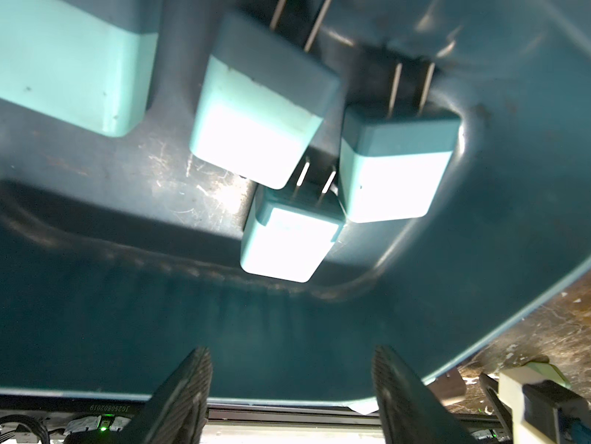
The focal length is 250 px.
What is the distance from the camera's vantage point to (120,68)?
0.229ft

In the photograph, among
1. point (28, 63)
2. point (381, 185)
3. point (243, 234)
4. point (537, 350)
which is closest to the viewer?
point (28, 63)

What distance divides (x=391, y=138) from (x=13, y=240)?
0.572ft

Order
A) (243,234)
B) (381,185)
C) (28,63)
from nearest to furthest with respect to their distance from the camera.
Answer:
(28,63) < (381,185) < (243,234)

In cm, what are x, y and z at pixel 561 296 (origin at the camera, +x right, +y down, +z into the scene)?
(24.9, 6.5, 24.0)

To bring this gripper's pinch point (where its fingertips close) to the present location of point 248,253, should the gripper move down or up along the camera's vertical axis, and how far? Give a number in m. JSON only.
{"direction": "up", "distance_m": 0.034}

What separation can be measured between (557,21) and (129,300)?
172mm

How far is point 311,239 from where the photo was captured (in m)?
0.116

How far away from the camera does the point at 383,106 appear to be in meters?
0.101

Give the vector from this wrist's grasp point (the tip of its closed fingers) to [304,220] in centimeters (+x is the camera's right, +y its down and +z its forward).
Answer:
(0.6, -4.9, 1.3)

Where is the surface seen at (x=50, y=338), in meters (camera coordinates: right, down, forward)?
(-0.105, 0.047, 0.104)

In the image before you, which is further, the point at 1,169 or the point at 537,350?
the point at 537,350

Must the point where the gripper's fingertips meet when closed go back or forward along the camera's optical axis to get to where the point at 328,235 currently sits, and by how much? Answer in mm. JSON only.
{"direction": "forward", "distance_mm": 20}

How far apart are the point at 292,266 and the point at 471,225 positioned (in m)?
0.092

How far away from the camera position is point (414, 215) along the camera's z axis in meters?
0.117

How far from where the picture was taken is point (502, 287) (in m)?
0.112

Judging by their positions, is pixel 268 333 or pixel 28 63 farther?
pixel 268 333

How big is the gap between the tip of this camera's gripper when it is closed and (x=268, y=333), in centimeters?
5.5

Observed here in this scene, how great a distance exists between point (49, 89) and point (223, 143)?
0.050m

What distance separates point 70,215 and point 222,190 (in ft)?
0.252

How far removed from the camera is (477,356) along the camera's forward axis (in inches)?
11.68

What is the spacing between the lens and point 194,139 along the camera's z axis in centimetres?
8.6

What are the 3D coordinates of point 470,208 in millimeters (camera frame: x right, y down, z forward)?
(89, -7, 129)

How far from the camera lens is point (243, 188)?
0.417 ft

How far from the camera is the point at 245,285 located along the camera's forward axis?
0.159m

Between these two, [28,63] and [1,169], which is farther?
[1,169]

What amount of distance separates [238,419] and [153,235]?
292 millimetres
